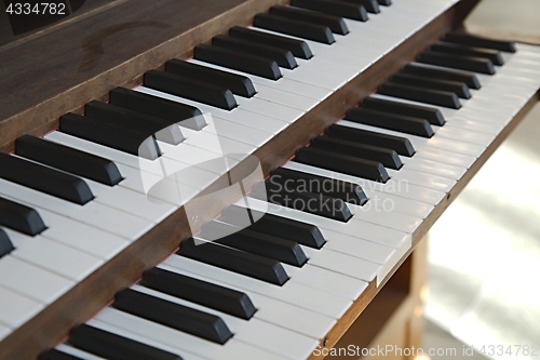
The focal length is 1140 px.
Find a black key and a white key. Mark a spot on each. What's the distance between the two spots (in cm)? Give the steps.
Black key: at (173, 315), depth ≈ 77.4 cm
White key: at (270, 290), depth ≈ 80.4 cm
Difference across the image ≈ 6.7 cm
Depth difference = 80.4 − 77.4 = 3.0 cm
Straight-line distance = √(difference across the image² + depth difference²) = √(6.7² + 3.0²) = 7.3 cm
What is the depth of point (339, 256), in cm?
83.6
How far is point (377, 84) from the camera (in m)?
1.091
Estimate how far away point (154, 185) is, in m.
0.811
